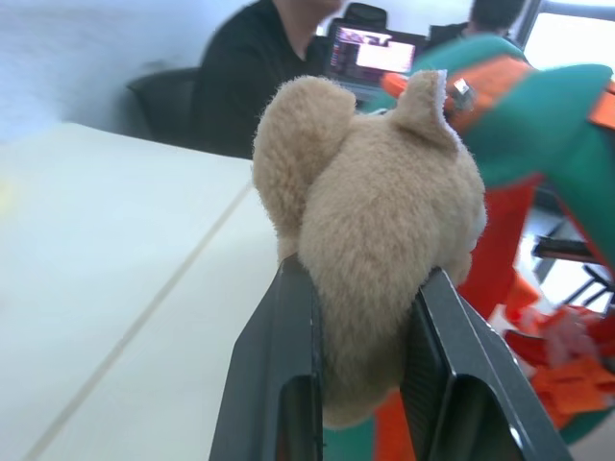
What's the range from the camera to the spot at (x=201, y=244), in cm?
Approx. 46.0 centimetres
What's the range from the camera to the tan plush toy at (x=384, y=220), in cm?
Approx. 7.5 centimetres
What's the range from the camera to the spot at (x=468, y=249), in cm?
Approx. 9.1 centimetres
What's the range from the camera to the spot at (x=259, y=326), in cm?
Approx. 6.7 centimetres
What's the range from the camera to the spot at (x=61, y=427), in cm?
Approx. 25.9 centimetres
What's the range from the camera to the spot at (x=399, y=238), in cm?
Approx. 7.3 centimetres
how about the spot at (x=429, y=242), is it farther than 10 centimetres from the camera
No
